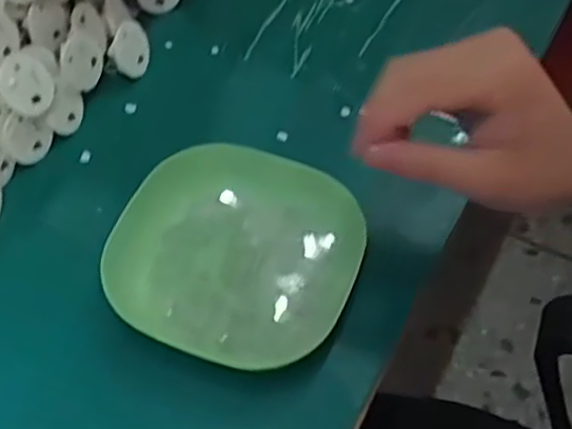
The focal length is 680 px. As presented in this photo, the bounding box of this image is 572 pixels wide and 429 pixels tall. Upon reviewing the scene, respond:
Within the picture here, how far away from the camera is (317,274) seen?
0.411 metres

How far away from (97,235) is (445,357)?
0.906m

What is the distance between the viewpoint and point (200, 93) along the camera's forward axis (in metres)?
0.513

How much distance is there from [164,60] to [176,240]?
0.563ft

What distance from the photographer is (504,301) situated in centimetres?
127.7

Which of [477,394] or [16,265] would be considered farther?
[477,394]

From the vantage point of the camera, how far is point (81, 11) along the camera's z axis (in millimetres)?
491

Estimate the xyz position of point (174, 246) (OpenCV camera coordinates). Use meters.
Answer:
(-0.070, 0.020, 0.419)

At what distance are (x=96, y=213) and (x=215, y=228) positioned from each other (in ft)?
0.265

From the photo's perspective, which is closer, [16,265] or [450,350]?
[16,265]

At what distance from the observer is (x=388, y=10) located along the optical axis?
57.5 cm

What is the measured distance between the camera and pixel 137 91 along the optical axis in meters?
0.503

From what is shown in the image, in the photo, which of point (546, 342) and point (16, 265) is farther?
point (546, 342)

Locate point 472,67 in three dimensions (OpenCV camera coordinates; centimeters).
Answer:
(8.8, -6.9, 33.3)

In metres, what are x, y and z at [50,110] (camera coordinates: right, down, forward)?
(-0.162, -0.071, 0.457)

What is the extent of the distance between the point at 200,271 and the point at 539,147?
203 mm

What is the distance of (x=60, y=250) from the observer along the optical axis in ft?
1.403

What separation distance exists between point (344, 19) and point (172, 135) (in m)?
0.179

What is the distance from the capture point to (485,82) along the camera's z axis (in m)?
0.331

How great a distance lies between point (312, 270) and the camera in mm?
415

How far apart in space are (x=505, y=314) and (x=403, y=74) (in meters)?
1.003

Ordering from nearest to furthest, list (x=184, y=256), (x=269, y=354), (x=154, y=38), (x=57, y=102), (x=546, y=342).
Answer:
(x=269, y=354)
(x=184, y=256)
(x=57, y=102)
(x=154, y=38)
(x=546, y=342)

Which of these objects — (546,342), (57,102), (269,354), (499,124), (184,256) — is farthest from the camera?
(546,342)
